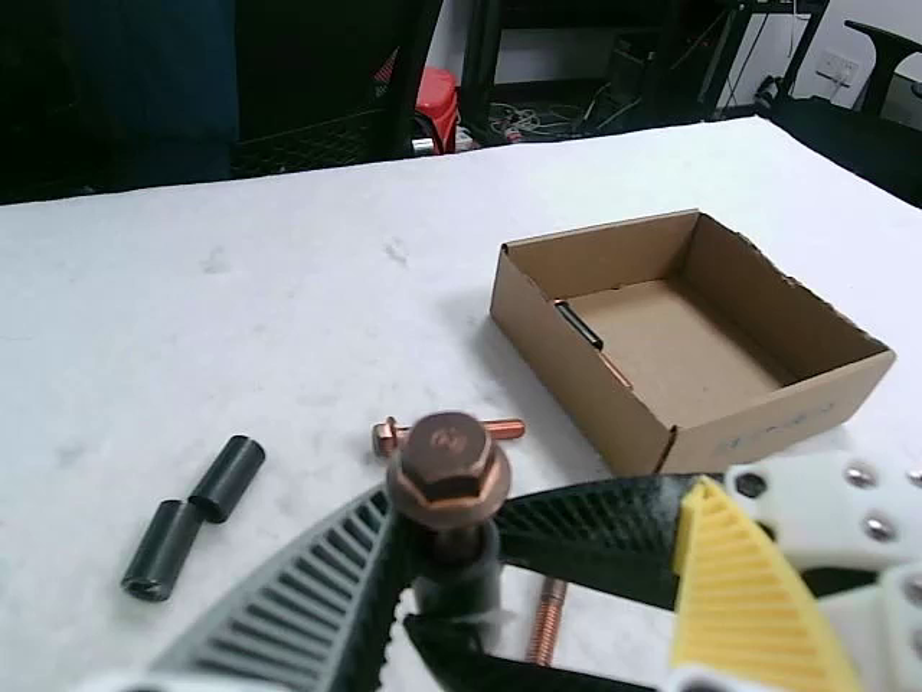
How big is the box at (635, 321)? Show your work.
Actual size ≈ 17.5 cm
Endpoints: (528, 239), (794, 442)
Size in pixels = √((794 − 528)² + (442 − 239)²) = 335 px
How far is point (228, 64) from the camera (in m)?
0.475
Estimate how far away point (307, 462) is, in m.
0.299
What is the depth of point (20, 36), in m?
0.447
